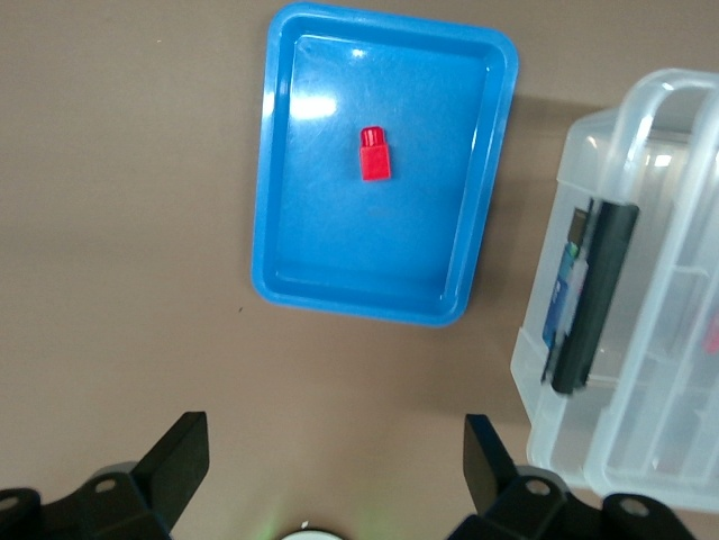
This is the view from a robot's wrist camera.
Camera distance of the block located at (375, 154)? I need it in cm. 48
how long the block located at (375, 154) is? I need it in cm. 6
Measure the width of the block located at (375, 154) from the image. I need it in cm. 3
